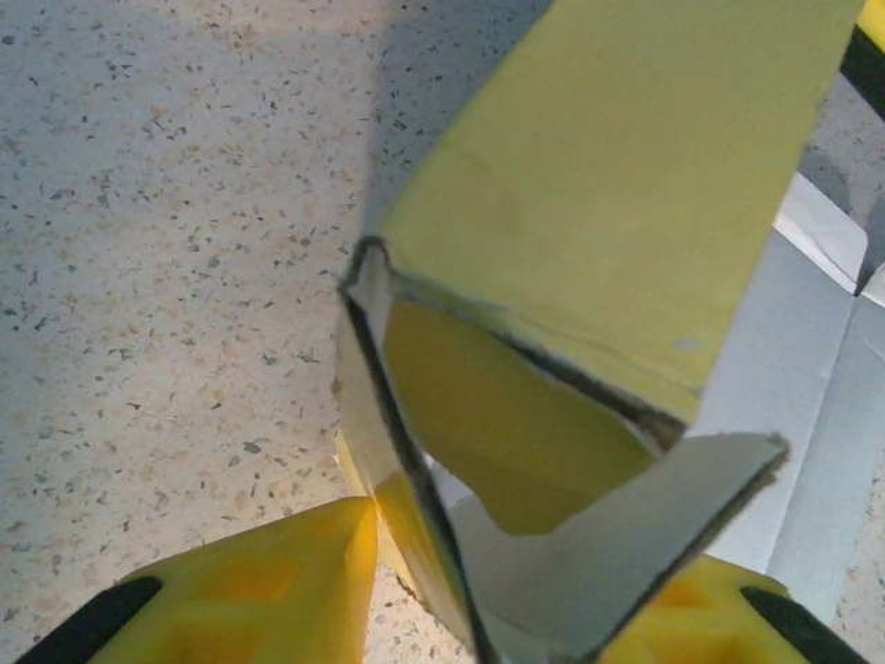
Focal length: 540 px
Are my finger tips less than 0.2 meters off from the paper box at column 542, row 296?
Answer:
Yes
